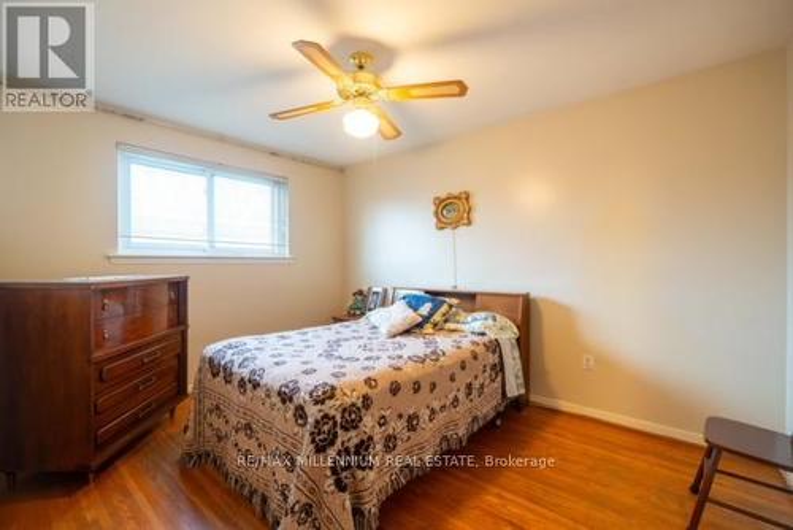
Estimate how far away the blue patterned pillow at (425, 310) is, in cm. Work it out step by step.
Edge pixels: (404, 302), (452, 303)
Real size ≈ 38.1 cm
Apparent size = sqrt((452 - 404)^2 + (303 - 302)^2) = 48 px
Focal length ≈ 360 px
Distance = focal length * real size / apparent size = 360 * 38.1 / 48 = 285.8 cm
